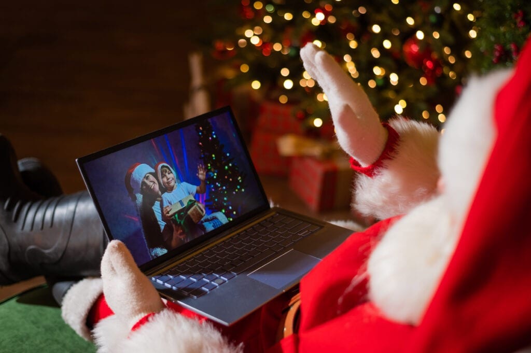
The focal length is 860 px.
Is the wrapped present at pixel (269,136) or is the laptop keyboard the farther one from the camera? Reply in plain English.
Of the wrapped present at pixel (269,136) and the laptop keyboard, the camera is farther from the wrapped present.
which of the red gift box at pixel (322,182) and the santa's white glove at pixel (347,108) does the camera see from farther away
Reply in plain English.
Of the red gift box at pixel (322,182) and the santa's white glove at pixel (347,108), the one with the larger depth is the red gift box.
